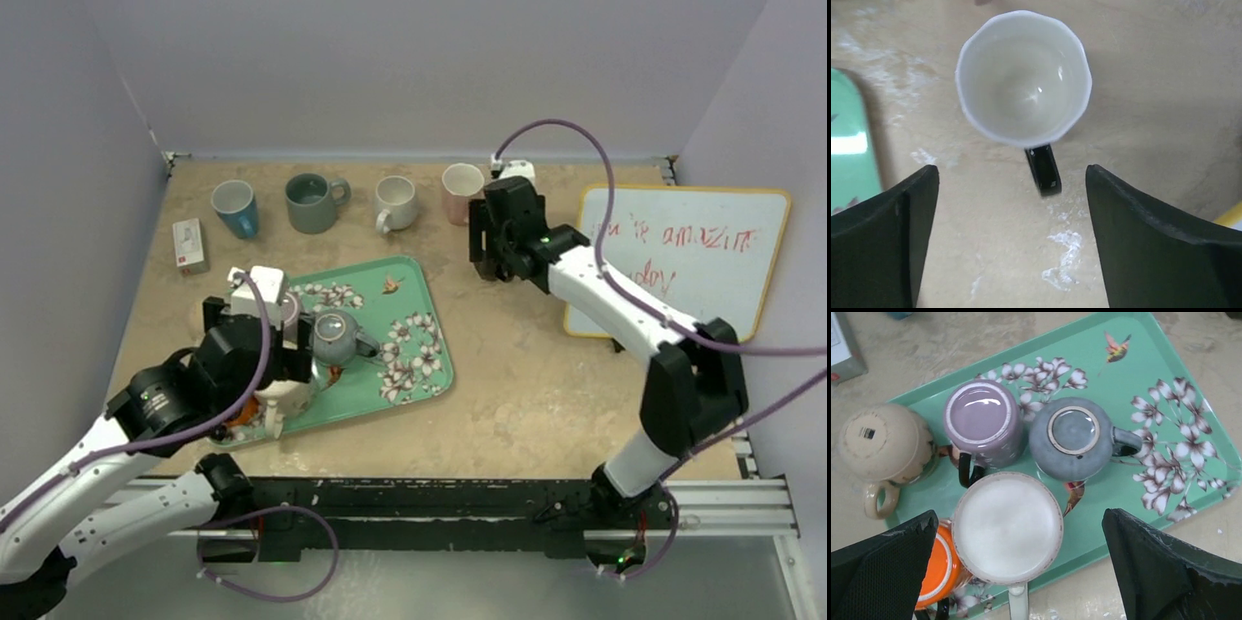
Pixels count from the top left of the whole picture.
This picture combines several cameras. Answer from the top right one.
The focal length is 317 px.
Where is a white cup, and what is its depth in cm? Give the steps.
Position in the image: (1023, 78)
Opposite edges: (990, 138), (1083, 47)
Apparent size = sqrt((1083 - 990)**2 + (138 - 47)**2) = 130 px
True size ~ 8.0 cm
Distance from the camera = focal length * true size / apparent size = 317 * 8.0 / 130 = 19.5 cm
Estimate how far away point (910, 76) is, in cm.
30.3
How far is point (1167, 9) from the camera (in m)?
0.311
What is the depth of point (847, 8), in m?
0.300
